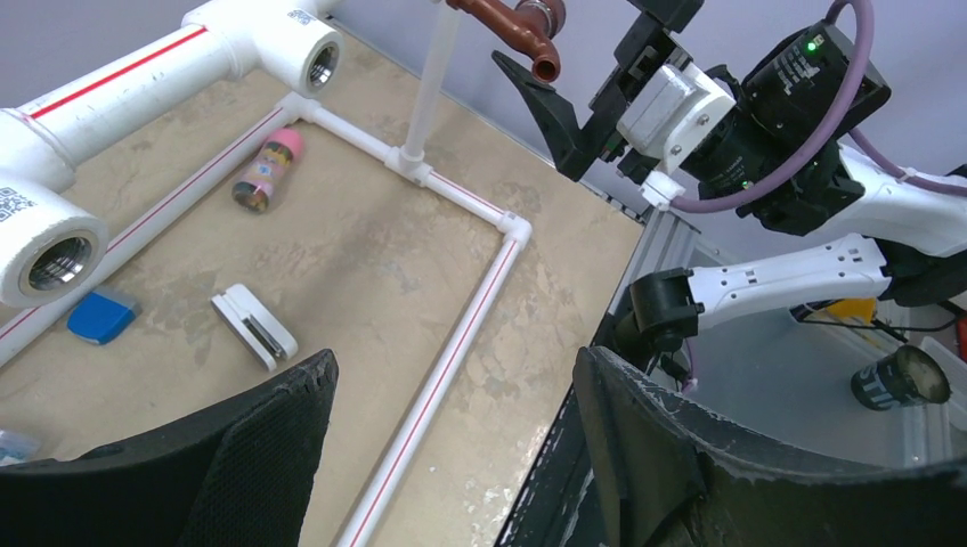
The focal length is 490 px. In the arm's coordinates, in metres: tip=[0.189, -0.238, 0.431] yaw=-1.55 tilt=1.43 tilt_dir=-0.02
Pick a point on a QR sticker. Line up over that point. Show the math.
QR sticker: at (15, 202)
Going straight down, the gripper lands at: (363, 528)
Error right in the image ≈ -0.144 m
Error up in the image ≈ 0.044 m
Image right, in the arm's axes = (cos(yaw), sin(yaw)) = (cos(-1.55), sin(-1.55)) = (0.021, -1.000)
Image up, in the arm's axes = (-sin(yaw), cos(yaw)) = (1.000, 0.021)
Move = error right × image right + error up × image up = -0.144 × (0.021, -1.000) + 0.044 × (1.000, 0.021) = (0.041, 0.145) m
Target = tip + move = (0.189, -0.238) + (0.041, 0.145) = (0.230, -0.093) m
Distance to move = √(0.041² + 0.145²) = 0.151 m
Already lined up (within 0.02 m)? 0.151 ≥ 0.02, so no
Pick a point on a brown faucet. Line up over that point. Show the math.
Brown faucet: at (525, 25)
Going straight down, the gripper lands at: (363, 528)
Error right in the image ≈ 0.043 m
Error up in the image ≈ 0.277 m
Image right, in the arm's axes = (cos(yaw), sin(yaw)) = (cos(-1.55), sin(-1.55)) = (0.021, -1.000)
Image up, in the arm's axes = (-sin(yaw), cos(yaw)) = (1.000, 0.021)
Move = error right × image right + error up × image up = 0.043 × (0.021, -1.000) + 0.277 × (1.000, 0.021) = (0.278, -0.037) m
Target = tip + move = (0.189, -0.238) + (0.278, -0.037) = (0.467, -0.275) m
Distance to move = √(0.278² + (-0.037)²) = 0.280 m
Already lined up (within 0.02 m)? 0.280 ≥ 0.02, so no
